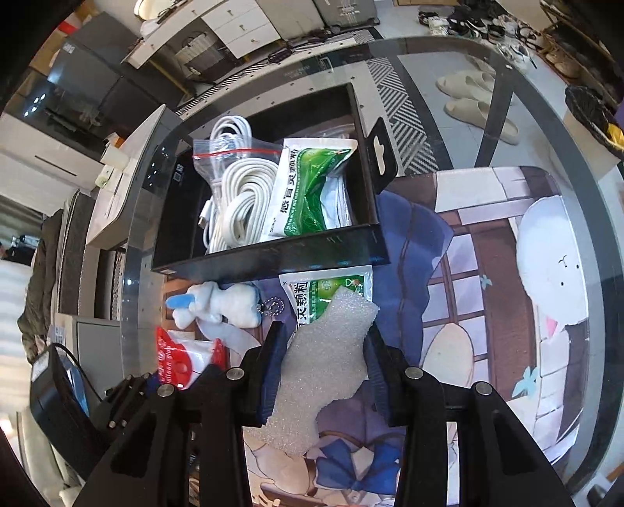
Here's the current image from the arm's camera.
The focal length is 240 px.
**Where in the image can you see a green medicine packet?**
[308, 195]

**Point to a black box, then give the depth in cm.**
[273, 256], 14.0cm

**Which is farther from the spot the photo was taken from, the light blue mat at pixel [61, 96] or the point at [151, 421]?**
No light blue mat visible.

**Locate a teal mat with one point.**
No teal mat visible.

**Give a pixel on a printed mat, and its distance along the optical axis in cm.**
[488, 242], 14.9cm

